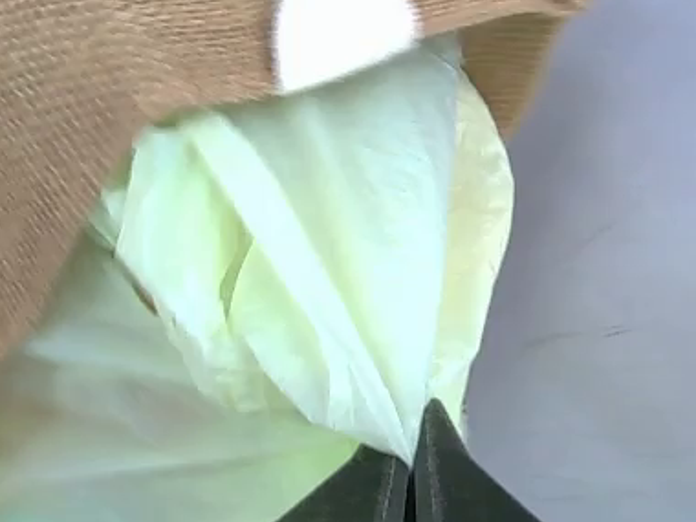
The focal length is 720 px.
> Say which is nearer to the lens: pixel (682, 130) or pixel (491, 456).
pixel (682, 130)
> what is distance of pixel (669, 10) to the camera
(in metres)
~0.297 metres
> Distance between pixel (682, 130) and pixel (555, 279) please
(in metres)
~0.086 metres
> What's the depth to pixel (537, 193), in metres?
~0.349 metres
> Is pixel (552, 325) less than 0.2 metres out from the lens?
no
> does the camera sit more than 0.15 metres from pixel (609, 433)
yes
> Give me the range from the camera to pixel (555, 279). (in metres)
~0.329 metres
